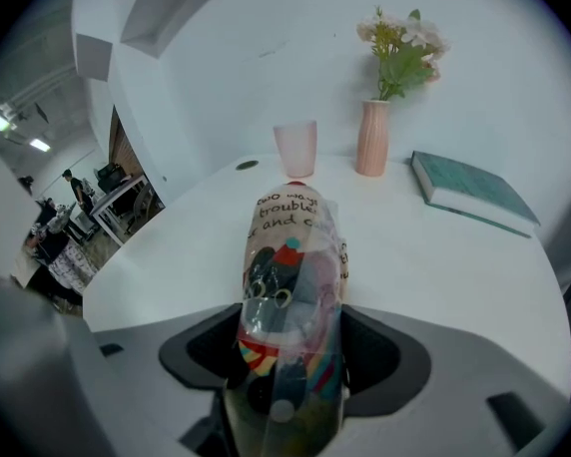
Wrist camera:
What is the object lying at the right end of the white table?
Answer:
A green book.
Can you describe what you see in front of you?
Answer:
A gripper is holding an item covered in colorful cartoon print and some lettering, above a white table. On the table are a pale pink cup, a pink vase of flowers and a green book, with a white wall behind. Off to the left, people and desks are visible in another part of the room.
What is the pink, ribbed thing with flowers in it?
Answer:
A vase.
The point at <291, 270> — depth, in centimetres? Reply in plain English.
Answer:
About 7.6 cm.
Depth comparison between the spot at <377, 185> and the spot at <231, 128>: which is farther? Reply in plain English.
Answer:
The spot at <231, 128> is the more distant one.
